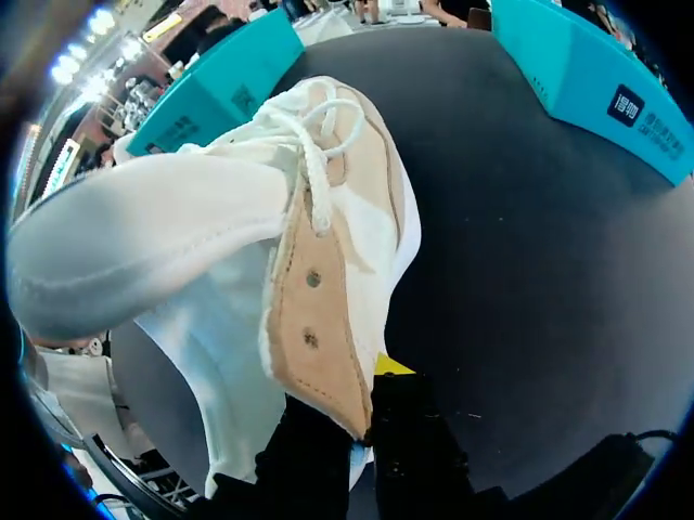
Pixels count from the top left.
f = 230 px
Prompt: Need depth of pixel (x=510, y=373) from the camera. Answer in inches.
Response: around 4.9 inches

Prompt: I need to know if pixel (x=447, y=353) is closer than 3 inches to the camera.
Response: no

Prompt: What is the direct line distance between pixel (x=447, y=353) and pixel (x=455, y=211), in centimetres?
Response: around 10.5 centimetres

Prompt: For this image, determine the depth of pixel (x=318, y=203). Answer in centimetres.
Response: around 7.8 centimetres

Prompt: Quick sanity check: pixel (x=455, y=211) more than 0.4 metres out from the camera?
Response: no

